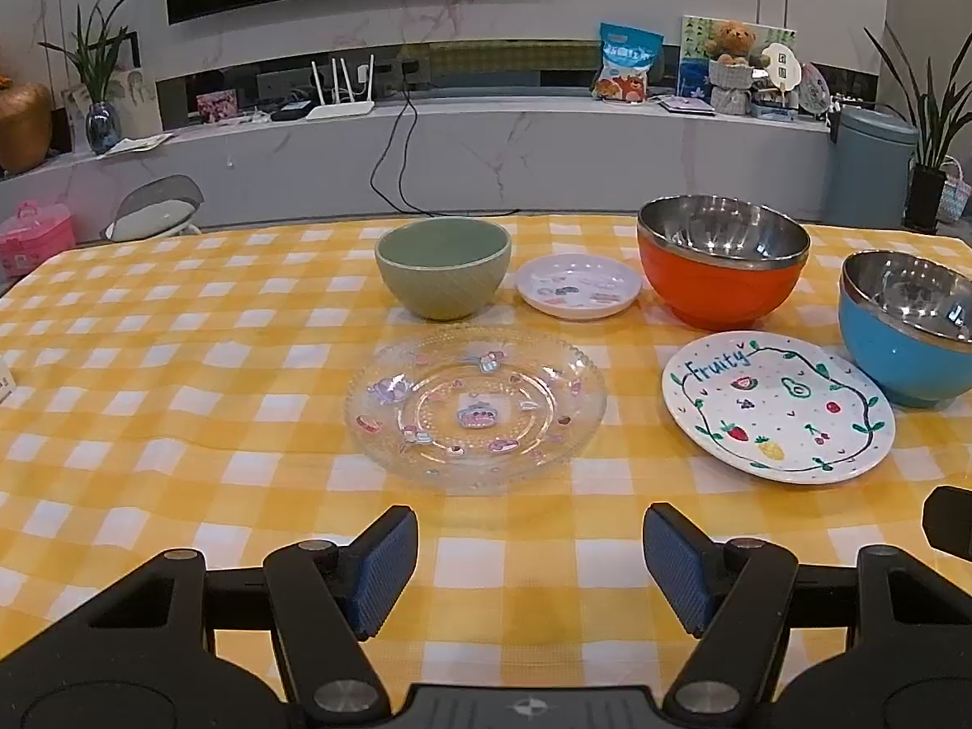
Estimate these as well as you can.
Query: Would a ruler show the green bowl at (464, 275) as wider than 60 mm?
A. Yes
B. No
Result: A.
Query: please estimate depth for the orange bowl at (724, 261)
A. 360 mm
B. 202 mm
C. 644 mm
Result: A.
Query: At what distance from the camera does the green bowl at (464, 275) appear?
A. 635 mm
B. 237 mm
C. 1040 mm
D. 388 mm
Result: D.
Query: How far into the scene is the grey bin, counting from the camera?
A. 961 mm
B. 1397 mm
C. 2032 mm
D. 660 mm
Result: B.
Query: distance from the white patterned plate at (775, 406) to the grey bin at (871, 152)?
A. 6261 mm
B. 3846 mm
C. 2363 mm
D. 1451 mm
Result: D.
